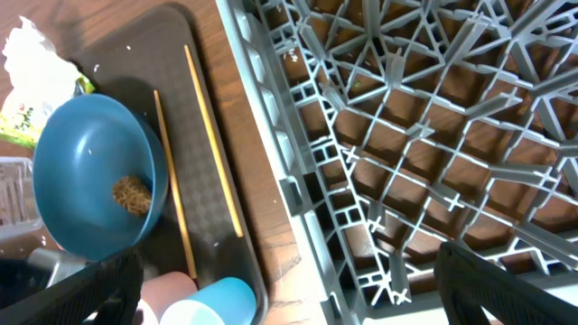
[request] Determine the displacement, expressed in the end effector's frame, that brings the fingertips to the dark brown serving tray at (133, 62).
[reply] Left by 205 mm; up by 30 mm; forward by 331 mm.
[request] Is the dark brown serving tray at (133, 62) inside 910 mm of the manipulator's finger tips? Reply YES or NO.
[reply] YES.
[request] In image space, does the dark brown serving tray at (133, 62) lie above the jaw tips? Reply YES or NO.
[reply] YES.
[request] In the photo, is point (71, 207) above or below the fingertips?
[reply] Above.
